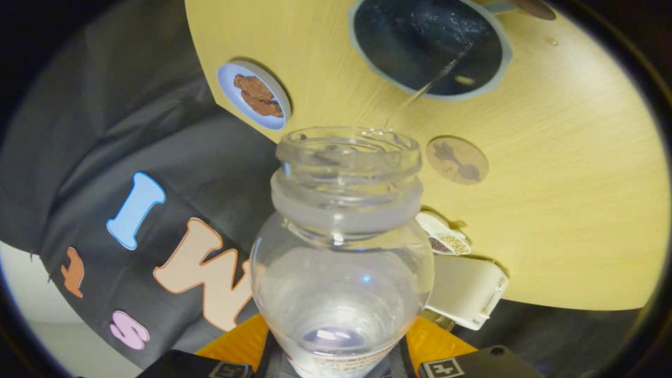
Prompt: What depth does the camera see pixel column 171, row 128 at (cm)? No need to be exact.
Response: It's 67 centimetres away.

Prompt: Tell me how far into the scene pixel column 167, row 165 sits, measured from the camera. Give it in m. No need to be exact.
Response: It's 0.66 metres away.

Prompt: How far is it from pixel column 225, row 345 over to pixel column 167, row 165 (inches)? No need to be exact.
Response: Roughly 32 inches.

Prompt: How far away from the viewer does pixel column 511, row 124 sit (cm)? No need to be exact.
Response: Looks like 19 centimetres.

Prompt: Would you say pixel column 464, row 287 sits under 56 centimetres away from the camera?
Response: yes

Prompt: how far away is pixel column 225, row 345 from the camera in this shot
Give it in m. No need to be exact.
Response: Looks like 0.07 metres.

